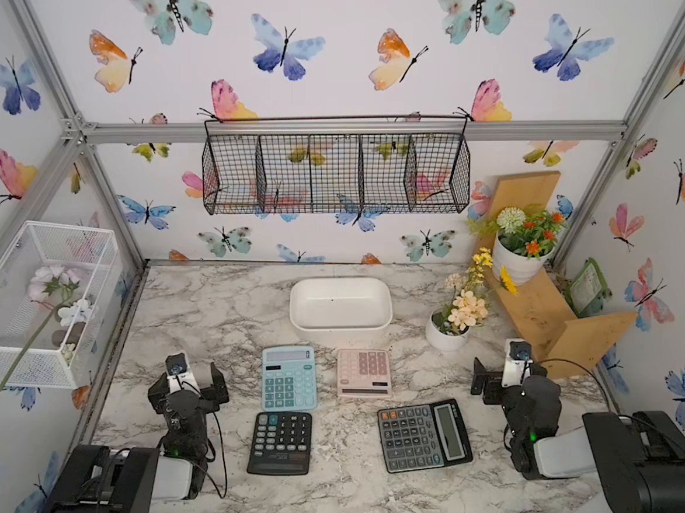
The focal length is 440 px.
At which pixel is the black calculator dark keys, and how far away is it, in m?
(279, 443), 0.881 m
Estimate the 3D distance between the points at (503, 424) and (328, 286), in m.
0.504
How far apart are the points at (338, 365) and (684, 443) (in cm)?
63.4
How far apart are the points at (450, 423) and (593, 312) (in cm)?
53.4
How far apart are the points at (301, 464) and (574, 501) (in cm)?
52.3
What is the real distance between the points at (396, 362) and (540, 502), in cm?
39.3
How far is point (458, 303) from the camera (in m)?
0.911
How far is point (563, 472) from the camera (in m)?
0.639
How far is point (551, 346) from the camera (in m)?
0.884
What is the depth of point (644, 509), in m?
0.451
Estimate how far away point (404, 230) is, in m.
1.177
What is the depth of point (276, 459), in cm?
86.1
